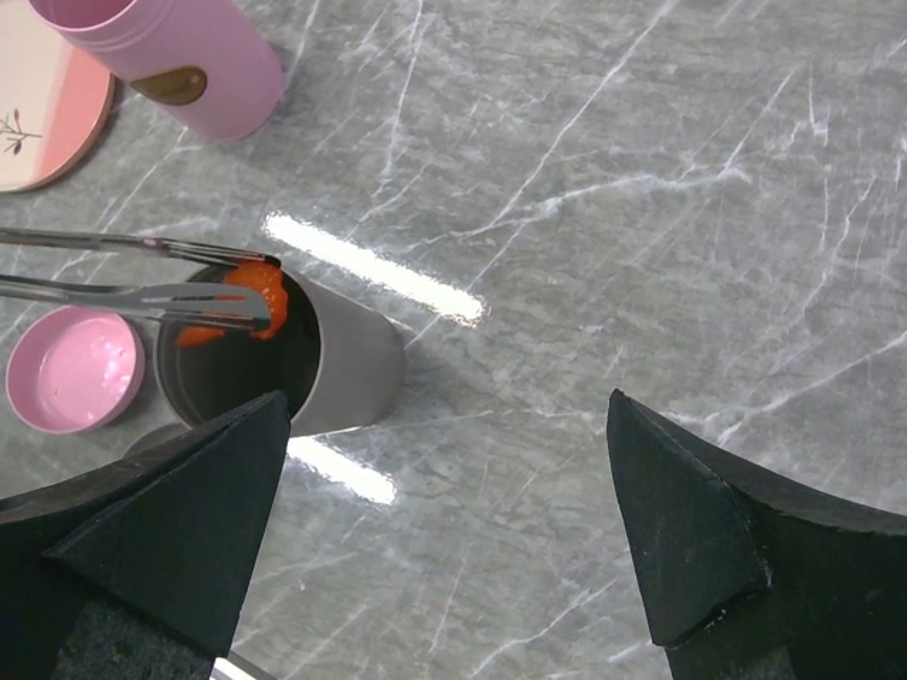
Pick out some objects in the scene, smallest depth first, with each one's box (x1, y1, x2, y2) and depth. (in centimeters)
- pink cup: [30, 0, 283, 139], 40.9 cm
- small pink bowl: [6, 307, 145, 435], 48.6 cm
- pink and white plate: [0, 0, 115, 193], 52.7 cm

